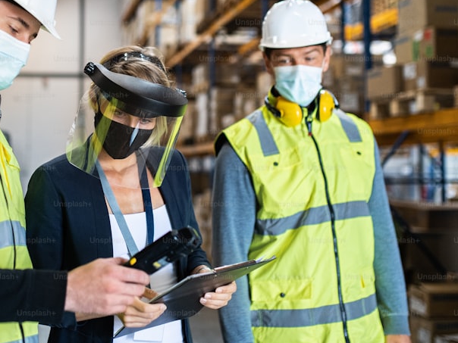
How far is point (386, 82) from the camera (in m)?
5.391
